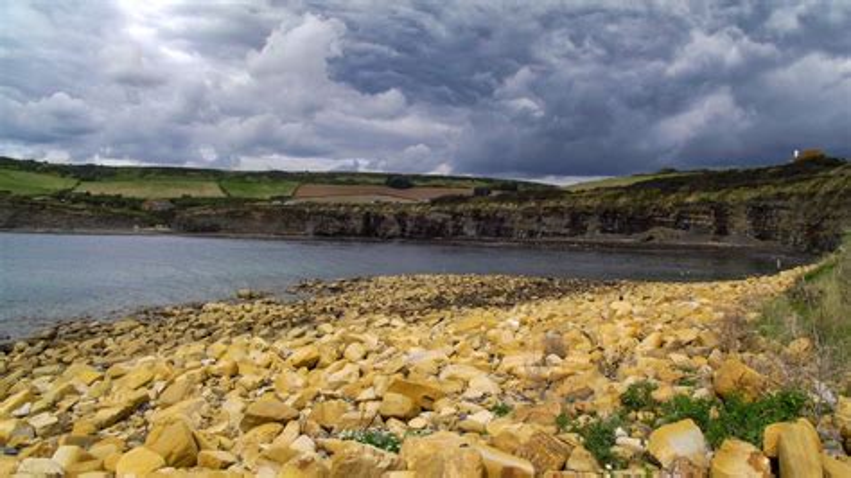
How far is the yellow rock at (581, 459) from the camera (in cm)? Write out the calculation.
Opposite edges: (565, 467), (601, 467)
Actual span ≈ 32.3 cm
Apparent span = 601 − 565 = 36 px
Focal length ≈ 630 px
Depth = focal length × actual span / apparent span = 630 × 32.3 / 36 = 565.2 cm
